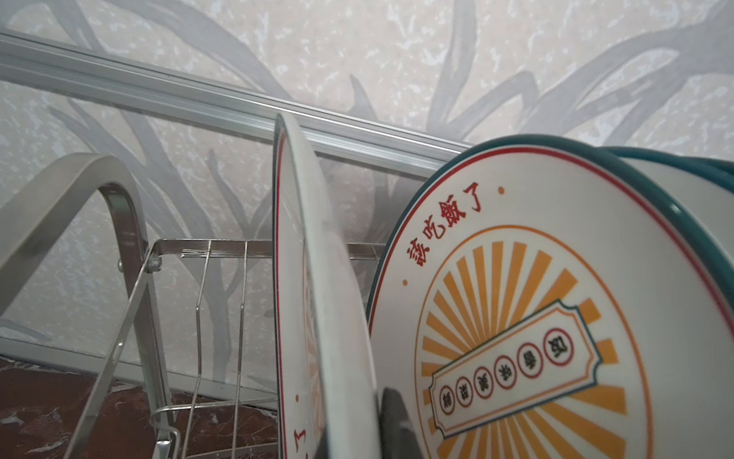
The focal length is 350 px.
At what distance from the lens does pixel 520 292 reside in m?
0.15

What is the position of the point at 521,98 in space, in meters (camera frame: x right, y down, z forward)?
(0.139, -0.111, 0.310)

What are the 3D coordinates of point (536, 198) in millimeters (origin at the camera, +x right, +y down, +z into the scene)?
(69, -12, 142)

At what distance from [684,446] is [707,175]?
0.09 m

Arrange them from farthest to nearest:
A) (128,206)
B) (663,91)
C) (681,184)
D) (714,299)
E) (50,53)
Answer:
(663,91)
(50,53)
(128,206)
(681,184)
(714,299)

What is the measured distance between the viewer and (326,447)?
71mm

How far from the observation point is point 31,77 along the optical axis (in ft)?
0.91

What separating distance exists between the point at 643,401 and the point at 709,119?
33.3cm

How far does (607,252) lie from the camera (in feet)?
0.38

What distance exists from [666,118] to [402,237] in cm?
28.0

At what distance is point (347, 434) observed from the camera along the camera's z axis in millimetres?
66

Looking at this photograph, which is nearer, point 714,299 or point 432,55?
point 714,299

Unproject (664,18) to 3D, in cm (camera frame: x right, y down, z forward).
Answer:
(23.7, -15.8, 27.2)

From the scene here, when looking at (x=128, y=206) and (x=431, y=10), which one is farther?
(x=431, y=10)

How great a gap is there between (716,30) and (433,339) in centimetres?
32.7

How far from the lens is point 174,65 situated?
12.11 inches

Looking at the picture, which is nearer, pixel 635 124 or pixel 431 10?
pixel 431 10

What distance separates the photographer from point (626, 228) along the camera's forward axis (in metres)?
0.11

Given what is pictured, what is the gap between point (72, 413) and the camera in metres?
0.44

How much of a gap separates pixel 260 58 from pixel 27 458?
1.588 ft

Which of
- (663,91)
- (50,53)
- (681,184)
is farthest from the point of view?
(663,91)

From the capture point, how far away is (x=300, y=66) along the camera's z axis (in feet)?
1.00
